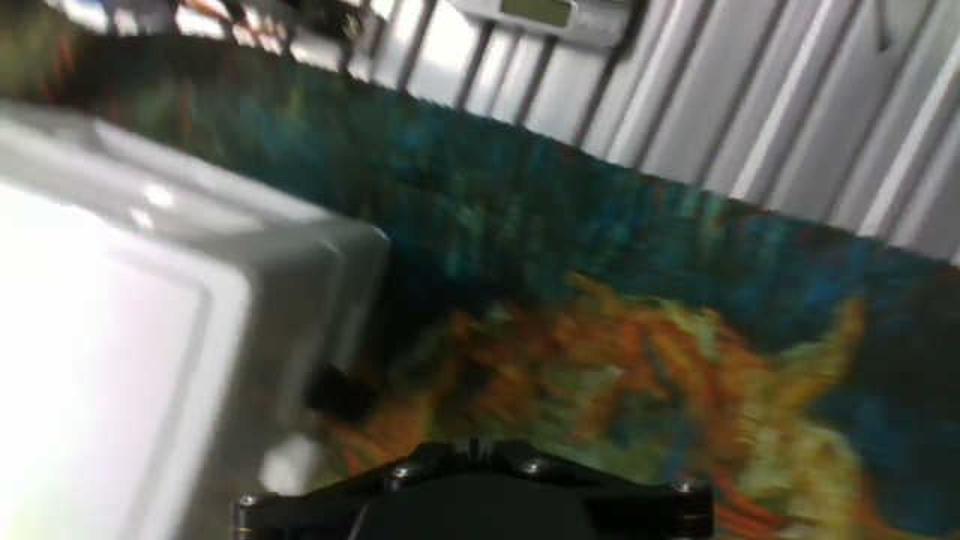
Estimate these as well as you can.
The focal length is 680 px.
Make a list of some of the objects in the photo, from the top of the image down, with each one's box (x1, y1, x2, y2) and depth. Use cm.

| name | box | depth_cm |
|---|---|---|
| colorful painted mat | [0, 0, 960, 540] | 42.7 |
| white plastic box | [0, 102, 388, 540] | 27.1 |

